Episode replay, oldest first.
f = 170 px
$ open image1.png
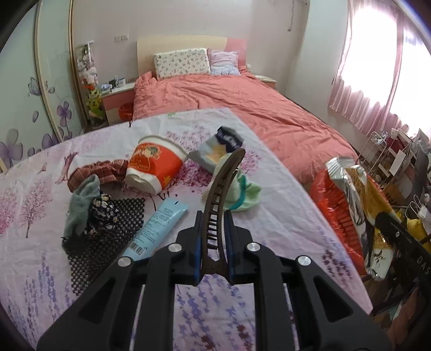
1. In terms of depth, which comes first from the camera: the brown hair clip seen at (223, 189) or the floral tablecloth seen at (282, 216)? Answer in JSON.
{"result": "brown hair clip"}
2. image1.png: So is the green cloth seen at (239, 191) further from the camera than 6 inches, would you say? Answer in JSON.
{"result": true}
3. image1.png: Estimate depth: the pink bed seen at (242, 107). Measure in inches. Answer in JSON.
{"result_in": 43.3}
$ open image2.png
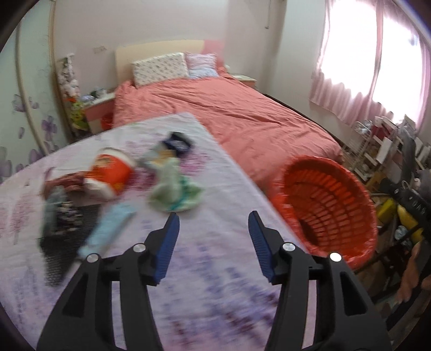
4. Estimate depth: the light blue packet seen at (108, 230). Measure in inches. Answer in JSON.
{"result_in": 7.3}
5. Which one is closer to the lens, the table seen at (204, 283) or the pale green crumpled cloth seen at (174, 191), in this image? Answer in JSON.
{"result": "table"}
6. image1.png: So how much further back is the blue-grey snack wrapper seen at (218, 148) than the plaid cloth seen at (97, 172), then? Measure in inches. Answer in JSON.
{"result_in": 3.8}
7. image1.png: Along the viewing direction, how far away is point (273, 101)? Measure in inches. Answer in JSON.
{"result_in": 50.8}
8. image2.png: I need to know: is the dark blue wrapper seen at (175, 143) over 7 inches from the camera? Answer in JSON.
{"result": true}
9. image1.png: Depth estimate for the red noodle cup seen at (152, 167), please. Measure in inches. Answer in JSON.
{"result_in": 8.3}
